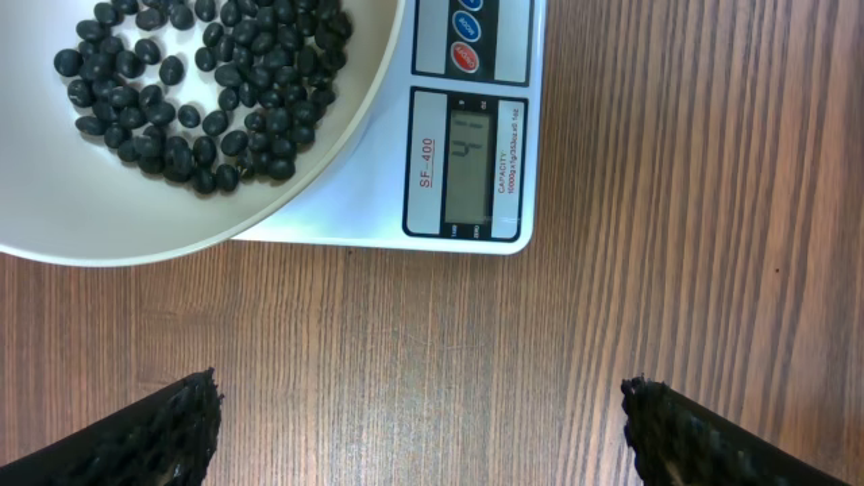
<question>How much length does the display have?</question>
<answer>~5.1 cm</answer>
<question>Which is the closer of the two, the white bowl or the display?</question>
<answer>The white bowl</answer>
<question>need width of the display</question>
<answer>~1.9 cm</answer>
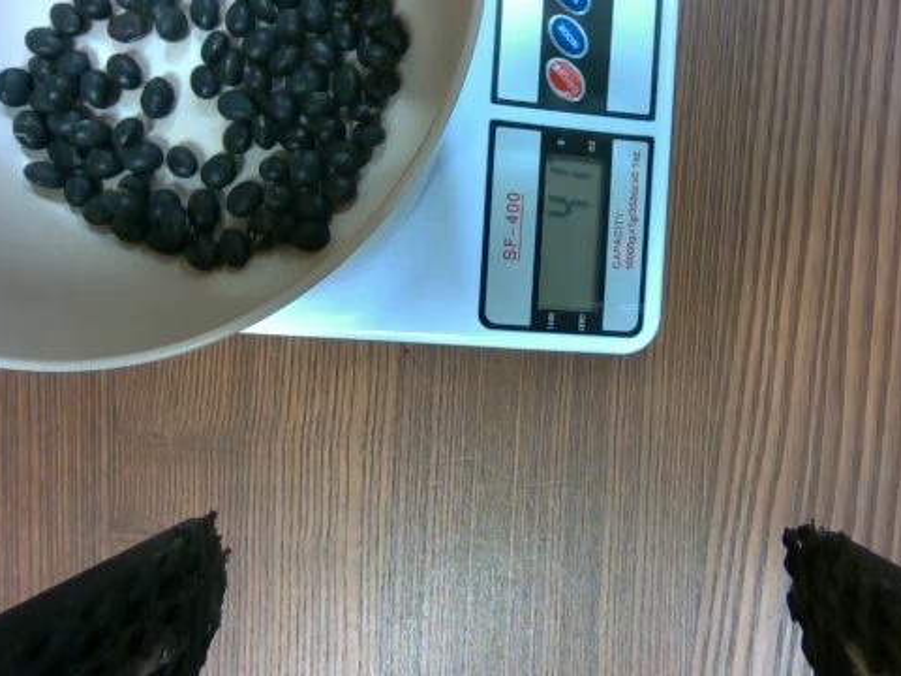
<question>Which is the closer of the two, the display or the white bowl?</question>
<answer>The white bowl</answer>
